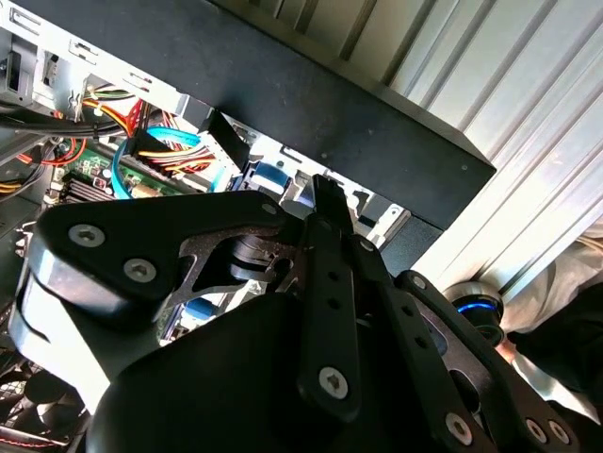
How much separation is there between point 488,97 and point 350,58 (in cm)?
12.2

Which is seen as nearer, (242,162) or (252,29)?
(252,29)

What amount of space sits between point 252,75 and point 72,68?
0.618 ft

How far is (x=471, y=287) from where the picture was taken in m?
0.413

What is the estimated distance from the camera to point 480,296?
40.4 cm

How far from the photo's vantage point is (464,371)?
0.101 metres

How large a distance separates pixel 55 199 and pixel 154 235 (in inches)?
13.03

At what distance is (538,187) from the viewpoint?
0.353 meters

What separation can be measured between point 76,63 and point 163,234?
0.111 meters

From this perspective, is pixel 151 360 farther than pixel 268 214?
No

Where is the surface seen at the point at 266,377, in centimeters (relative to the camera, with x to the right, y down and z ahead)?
(-0.6, 2.8, 6.7)

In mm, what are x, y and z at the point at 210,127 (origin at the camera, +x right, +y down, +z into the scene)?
(-34, -37, 143)

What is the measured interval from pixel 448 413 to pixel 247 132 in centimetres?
12.9

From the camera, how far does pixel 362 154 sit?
6.22 inches

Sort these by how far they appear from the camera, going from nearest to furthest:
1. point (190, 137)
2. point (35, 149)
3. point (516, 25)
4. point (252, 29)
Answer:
point (252, 29) → point (190, 137) → point (516, 25) → point (35, 149)

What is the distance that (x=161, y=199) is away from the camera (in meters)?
0.093

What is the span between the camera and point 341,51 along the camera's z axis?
0.297 metres

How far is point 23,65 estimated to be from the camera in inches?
11.78

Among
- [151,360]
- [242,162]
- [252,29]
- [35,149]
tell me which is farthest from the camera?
[35,149]

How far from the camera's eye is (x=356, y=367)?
70 mm

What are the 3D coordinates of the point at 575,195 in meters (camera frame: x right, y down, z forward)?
(0.264, -0.028, 0.354)

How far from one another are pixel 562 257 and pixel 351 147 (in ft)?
2.163

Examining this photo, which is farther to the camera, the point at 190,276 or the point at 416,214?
the point at 416,214
